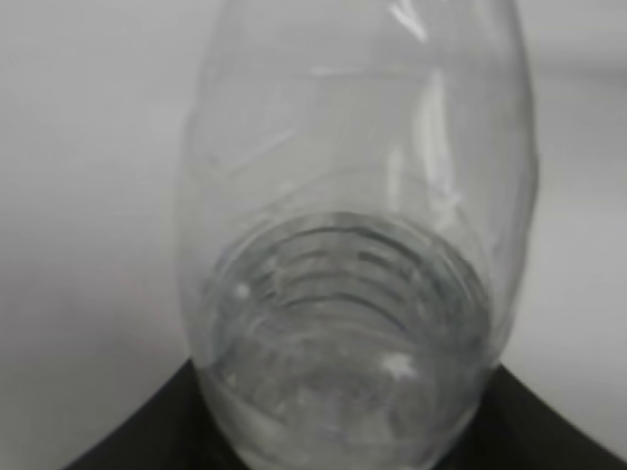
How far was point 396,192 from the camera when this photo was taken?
254 millimetres

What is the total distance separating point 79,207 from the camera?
8.78 inches

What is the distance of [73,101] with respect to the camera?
0.28m

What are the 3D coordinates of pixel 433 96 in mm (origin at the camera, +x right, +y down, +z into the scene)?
(68, -79, 310)

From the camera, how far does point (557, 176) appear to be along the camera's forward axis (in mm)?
267

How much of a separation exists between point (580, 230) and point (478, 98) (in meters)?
0.11

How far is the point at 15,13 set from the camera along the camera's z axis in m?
0.33

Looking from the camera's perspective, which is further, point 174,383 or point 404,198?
point 404,198

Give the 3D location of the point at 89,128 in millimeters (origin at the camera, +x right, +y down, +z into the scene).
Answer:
(-104, -50, 261)

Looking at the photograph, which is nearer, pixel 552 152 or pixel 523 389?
pixel 523 389

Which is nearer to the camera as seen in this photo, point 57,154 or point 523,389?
point 523,389

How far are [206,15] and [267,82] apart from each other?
89 mm

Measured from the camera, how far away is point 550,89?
0.32 meters

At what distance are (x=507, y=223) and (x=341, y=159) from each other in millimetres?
84

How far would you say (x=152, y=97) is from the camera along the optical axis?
286 mm

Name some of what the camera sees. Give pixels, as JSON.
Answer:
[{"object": "bottle", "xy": [350, 255]}]

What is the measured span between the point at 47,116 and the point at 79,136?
22 mm

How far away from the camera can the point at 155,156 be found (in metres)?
0.26
